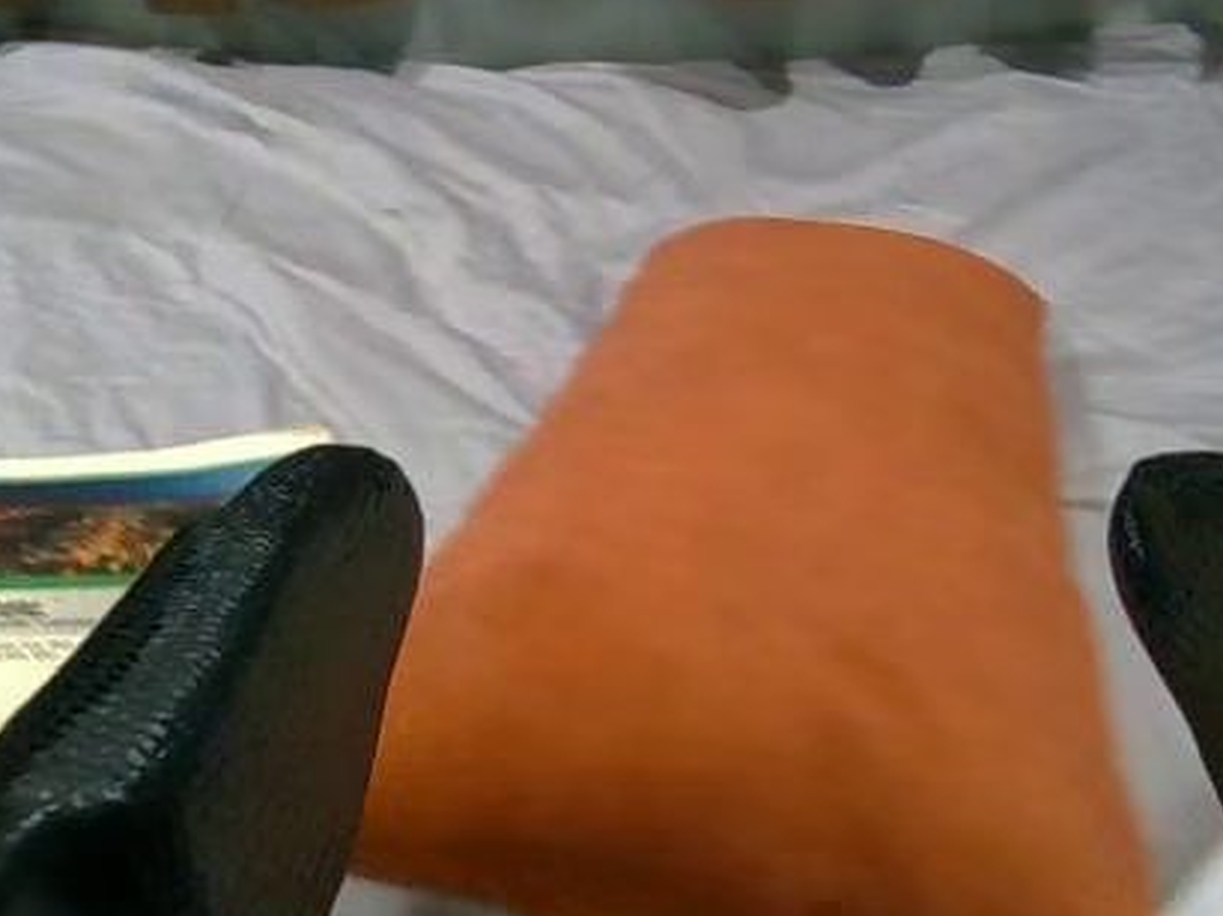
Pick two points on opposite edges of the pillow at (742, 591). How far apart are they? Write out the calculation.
Actual size ≈ 19.7 cm
Opposite edges: (444, 536), (1101, 659)
Apparent size = √((1101 − 444)² + (659 − 536)²) = 668 px
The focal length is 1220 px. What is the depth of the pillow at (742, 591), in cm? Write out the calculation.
Depth = focal length × actual size ÷ apparent size = 1220 × 19.7 ÷ 668 = 36.0 cm
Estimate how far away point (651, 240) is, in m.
0.834
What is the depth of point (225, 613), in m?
0.071
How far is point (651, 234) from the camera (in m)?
0.841
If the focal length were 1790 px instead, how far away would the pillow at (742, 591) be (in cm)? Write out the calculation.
Depth = focal length × actual size ÷ apparent size = 1790 × 19.7 ÷ 668 = 52.8 cm
